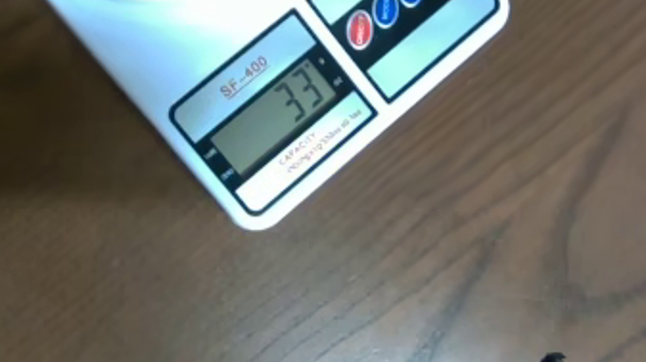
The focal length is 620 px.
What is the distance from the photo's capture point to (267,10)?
25.1 centimetres

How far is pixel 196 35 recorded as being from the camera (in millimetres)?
244

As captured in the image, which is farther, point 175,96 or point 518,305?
point 518,305

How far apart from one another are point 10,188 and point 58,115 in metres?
0.036

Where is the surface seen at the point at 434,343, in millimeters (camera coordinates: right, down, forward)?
(46, 69, 272)

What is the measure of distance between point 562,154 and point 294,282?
0.134 m

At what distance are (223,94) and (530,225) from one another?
0.146m

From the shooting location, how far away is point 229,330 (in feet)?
0.841

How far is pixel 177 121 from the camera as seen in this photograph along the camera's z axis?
9.50 inches

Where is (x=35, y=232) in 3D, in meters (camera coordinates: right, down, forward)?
(-0.119, 0.021, 0.246)

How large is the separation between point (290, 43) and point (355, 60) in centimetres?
2.8

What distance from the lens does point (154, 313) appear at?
251 millimetres

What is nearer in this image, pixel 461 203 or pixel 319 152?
pixel 319 152

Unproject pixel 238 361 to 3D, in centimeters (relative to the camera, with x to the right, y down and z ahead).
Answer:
(-3.6, 7.5, 25.6)

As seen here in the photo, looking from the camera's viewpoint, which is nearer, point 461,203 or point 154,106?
point 154,106

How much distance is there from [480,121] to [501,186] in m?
0.030

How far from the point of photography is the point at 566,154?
0.292m

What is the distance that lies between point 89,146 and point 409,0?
0.147m

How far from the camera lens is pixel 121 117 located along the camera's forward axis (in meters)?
0.257

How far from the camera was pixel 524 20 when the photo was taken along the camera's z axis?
11.60 inches

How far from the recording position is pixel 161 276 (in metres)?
0.253
